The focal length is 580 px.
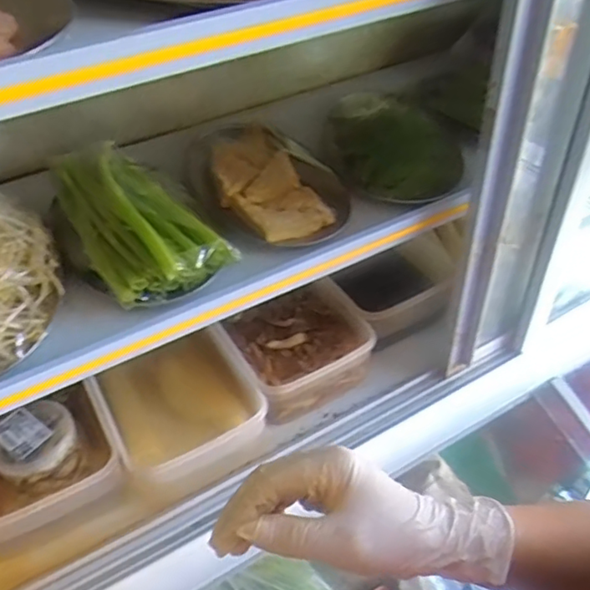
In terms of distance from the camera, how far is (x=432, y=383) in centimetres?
76.3

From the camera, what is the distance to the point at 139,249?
0.545 meters

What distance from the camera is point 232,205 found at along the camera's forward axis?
647mm

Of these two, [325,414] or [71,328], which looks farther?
[325,414]

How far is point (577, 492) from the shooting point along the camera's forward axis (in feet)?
2.803

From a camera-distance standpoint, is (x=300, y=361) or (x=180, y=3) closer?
(x=180, y=3)

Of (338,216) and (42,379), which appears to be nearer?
(42,379)

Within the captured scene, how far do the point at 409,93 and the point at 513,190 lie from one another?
11.85 inches

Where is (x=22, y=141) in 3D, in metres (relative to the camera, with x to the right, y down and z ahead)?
(-0.333, -0.187, 0.712)

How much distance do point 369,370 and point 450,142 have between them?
31.1 cm

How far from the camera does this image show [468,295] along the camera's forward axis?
684 millimetres

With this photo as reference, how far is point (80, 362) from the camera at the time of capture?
50.9 centimetres

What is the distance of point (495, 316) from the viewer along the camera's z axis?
2.418 ft

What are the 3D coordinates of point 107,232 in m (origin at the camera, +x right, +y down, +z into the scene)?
(-0.184, -0.061, 0.573)

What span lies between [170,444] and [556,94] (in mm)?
558

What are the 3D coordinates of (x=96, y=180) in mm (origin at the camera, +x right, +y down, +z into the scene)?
(-209, -120, 615)

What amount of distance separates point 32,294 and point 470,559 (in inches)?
17.58

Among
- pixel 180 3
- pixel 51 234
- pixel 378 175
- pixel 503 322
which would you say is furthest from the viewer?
pixel 503 322

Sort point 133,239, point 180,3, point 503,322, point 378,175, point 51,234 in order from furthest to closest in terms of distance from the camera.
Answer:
point 503,322, point 378,175, point 51,234, point 133,239, point 180,3

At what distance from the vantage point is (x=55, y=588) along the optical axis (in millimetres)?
597

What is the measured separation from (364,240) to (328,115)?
0.885ft

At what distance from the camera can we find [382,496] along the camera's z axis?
31.4cm

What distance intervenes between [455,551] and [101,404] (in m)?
0.482
